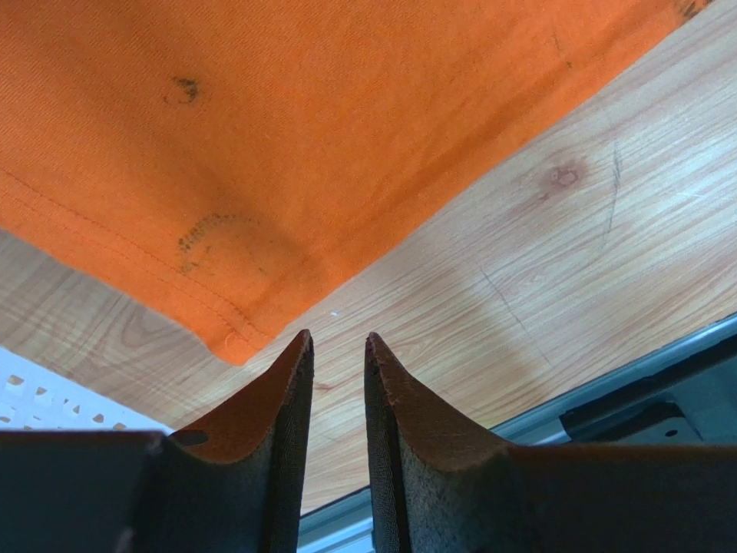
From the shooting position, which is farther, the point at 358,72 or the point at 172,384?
the point at 172,384

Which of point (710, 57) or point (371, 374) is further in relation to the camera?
point (710, 57)

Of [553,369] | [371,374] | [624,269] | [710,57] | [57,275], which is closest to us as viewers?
[371,374]

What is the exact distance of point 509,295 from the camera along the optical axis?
200mm

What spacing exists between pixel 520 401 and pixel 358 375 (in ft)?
0.28

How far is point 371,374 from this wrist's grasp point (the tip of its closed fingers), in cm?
2.9

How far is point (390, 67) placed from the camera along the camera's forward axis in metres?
0.14

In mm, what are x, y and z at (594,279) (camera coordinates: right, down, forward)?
(88, 1, 200)

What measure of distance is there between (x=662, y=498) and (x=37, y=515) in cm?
3.9

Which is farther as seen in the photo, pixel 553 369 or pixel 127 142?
pixel 553 369

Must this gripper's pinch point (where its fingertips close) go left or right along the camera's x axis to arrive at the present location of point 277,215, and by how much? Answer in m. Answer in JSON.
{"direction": "left", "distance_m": 0.021}

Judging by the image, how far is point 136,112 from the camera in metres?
0.14

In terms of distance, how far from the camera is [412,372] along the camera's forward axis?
225 millimetres

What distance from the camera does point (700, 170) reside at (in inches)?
6.78

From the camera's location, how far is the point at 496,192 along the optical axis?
0.17m

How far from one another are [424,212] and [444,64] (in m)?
0.05

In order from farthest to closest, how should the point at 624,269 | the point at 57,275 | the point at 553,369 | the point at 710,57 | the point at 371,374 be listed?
the point at 553,369 > the point at 624,269 > the point at 57,275 > the point at 710,57 > the point at 371,374

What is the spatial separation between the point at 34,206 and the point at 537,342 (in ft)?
0.65

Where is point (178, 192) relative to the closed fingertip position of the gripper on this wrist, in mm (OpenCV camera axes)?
(-50, -47, 4)

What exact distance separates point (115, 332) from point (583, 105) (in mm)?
182

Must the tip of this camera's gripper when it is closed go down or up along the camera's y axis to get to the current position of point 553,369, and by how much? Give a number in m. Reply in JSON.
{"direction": "down", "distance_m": 0.023}

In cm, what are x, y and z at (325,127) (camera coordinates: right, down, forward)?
(-1.3, -4.4, 14.5)

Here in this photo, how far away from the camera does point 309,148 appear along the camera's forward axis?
149 millimetres

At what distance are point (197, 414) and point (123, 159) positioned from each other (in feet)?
0.43

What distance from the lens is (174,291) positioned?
17.6 cm

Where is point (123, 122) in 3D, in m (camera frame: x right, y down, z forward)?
(-0.069, -0.044, 0.137)

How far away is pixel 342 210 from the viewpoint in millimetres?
164
